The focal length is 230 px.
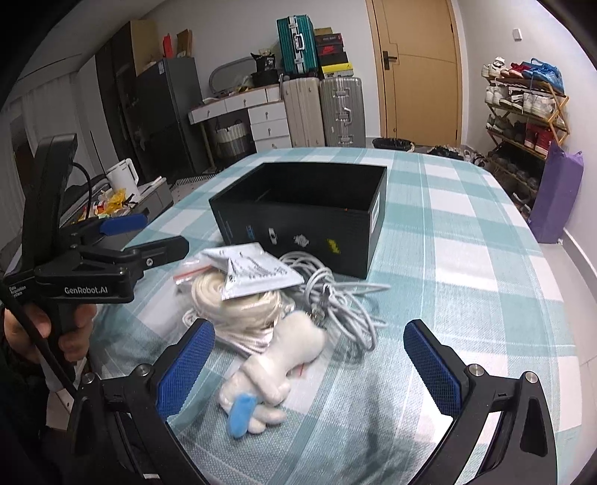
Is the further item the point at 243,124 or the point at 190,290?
the point at 243,124

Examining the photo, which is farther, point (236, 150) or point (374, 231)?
point (236, 150)

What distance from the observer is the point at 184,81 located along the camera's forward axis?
157.5 cm

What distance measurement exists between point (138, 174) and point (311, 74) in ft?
7.930

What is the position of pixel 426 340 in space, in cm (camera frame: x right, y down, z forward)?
(5.1, 3.6, 8.6)

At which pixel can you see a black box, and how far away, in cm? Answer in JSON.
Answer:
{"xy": [299, 224], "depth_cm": 20.6}

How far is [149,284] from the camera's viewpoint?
25.0 centimetres

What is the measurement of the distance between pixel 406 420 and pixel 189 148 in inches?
99.97

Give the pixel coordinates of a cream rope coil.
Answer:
(239, 310)

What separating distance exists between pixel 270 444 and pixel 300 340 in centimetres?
7.9

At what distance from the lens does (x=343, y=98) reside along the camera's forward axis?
1499 millimetres

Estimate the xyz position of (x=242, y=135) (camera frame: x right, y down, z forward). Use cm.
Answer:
(-64.6, -117.4, 190.7)

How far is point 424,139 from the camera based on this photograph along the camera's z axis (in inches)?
79.39

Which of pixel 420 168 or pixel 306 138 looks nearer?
pixel 420 168

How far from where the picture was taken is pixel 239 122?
6.587ft

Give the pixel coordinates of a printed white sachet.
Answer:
(258, 271)

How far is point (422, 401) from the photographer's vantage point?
0.402ft

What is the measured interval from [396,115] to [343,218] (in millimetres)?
2413

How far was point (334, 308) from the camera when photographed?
0.507ft

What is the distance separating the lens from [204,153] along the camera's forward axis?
2101 millimetres

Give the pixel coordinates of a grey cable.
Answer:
(336, 295)
